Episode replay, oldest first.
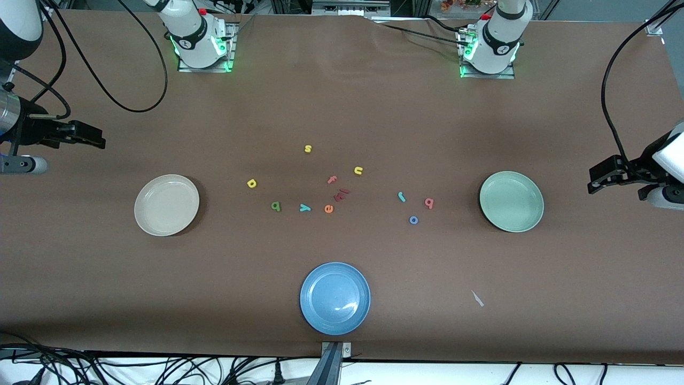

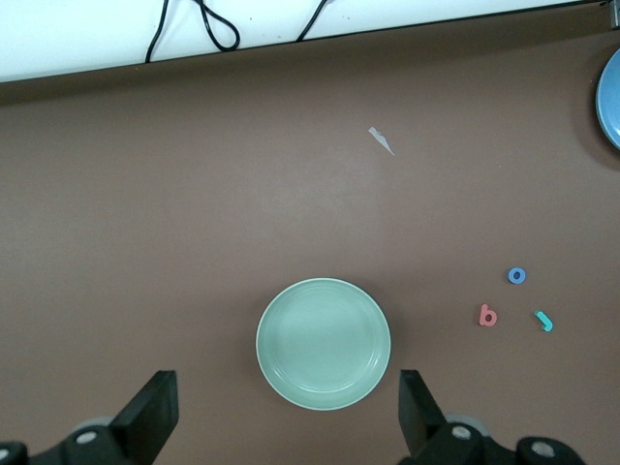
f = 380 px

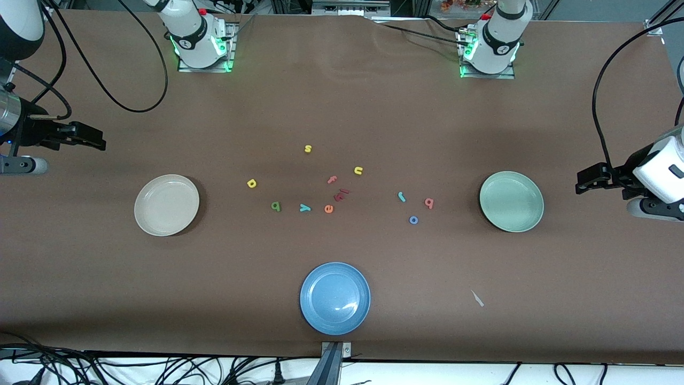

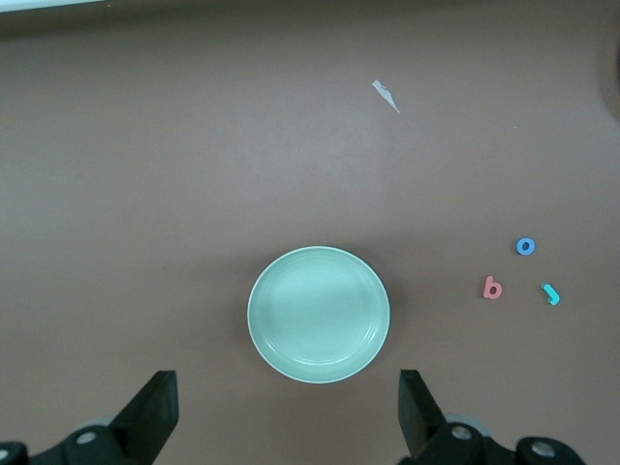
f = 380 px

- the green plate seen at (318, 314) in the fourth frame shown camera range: 21.3 in
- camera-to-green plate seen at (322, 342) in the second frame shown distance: 22.5 in
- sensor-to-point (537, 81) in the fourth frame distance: 19.9 in
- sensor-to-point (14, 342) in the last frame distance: 21.9 in
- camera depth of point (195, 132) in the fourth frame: 20.4 in
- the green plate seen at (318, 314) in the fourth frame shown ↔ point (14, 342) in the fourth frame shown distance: 18.0 in
